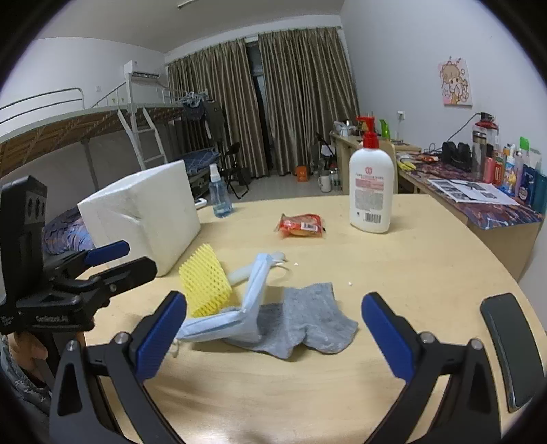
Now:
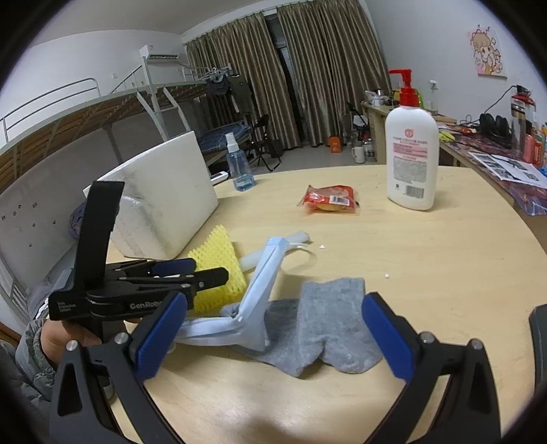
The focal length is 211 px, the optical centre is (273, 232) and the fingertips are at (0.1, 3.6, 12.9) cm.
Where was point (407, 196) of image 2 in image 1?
[366, 222]
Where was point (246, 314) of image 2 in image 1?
[248, 307]
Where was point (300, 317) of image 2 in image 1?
[285, 313]
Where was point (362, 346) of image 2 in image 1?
[335, 332]
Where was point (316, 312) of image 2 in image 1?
[297, 309]
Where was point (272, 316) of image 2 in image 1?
[262, 316]
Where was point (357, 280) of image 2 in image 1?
[326, 285]
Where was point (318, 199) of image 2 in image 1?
[291, 226]
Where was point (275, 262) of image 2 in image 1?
[265, 272]
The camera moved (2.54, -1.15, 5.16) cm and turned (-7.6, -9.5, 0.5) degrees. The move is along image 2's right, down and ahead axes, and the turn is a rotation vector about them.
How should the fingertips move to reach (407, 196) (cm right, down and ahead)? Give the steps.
In image 1: (366, 222)
Lens distortion: too large to triangulate
Depth ≈ 25.0 cm
Right of the camera ≈ 18.8 cm
Down from the camera ≈ -5.1 cm
Offset = (right, down, depth) - fingertips = (18.8, -5.1, 25.0) - (0.1, 3.6, 12.9) = (18.7, -8.7, 12.1) cm
Is that point where the fingertips would close? no
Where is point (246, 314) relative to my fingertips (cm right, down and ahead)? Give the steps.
In image 1: (248, 307)
Lens distortion: small
Without the rotation = (248, 307) rotated by (7.6, 9.5, -0.5) degrees = (284, 276)
Disparity in x = 284 - 246 = 38 px
Pixels from centre = 284 - 273 = 11 px
Depth = (focal length * move right - pixels from centre * move ahead) / disparity = (211 * 2.54 - 11 * 5.16) / 38 = (535.94 - 56.76) / 38 = 479.18 / 38 = 12.6 cm
Right of the camera ≈ -1.7 cm
Down from the camera ≈ 5.2 cm
Offset = (right, down, depth) - fingertips = (-1.7, 5.2, 12.6) - (0.1, 3.6, 12.9) = (-1.8, 1.6, -0.3) cm
Is that point where the fingertips would close? maybe
